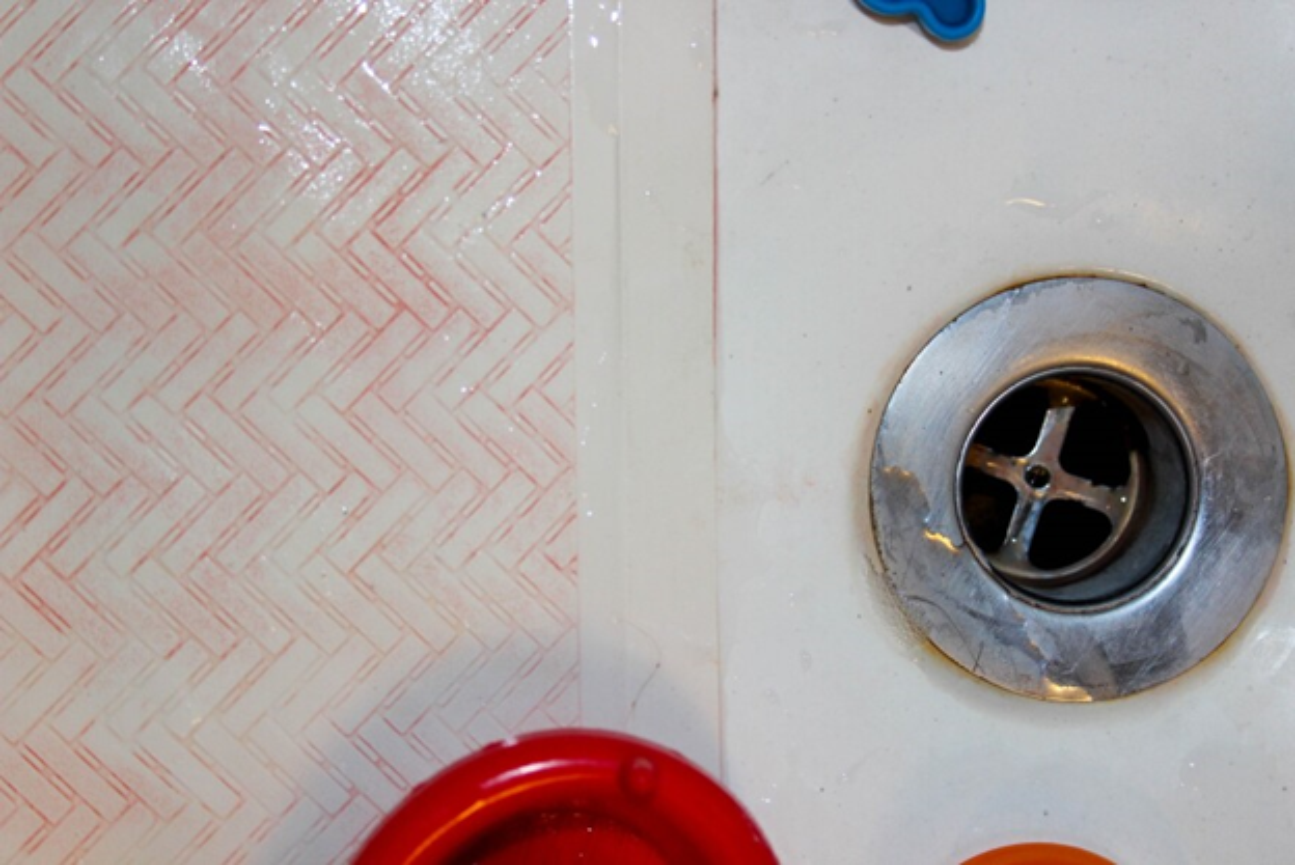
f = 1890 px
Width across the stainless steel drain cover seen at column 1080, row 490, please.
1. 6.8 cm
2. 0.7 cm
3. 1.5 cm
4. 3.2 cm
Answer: 1. 6.8 cm
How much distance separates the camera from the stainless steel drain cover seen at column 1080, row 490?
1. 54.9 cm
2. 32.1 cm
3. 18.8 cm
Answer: 2. 32.1 cm
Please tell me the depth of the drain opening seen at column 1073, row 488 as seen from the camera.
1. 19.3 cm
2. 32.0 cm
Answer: 2. 32.0 cm
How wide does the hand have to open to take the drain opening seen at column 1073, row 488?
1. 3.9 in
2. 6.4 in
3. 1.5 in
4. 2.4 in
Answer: 3. 1.5 in
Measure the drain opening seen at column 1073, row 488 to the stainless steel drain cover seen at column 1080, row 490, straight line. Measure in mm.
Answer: 1 mm
